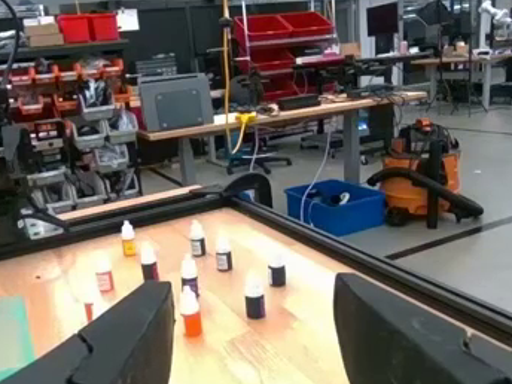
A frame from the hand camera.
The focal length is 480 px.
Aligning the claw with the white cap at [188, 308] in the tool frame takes 0.031 meters to the left and 0.189 meters down.
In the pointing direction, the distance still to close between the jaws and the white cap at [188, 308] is 0.292 meters.
